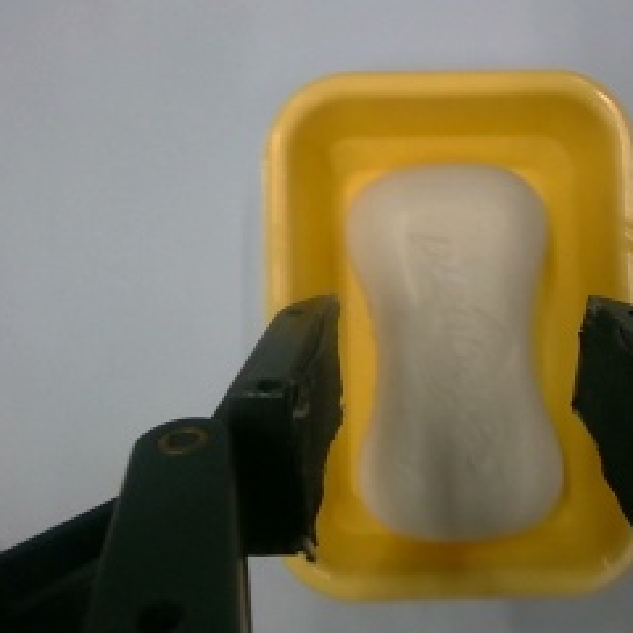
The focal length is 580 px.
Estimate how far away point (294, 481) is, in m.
0.074
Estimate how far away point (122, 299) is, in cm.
17.3
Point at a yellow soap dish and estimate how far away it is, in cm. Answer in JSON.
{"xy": [528, 122], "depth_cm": 15.0}
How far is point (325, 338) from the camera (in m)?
0.090
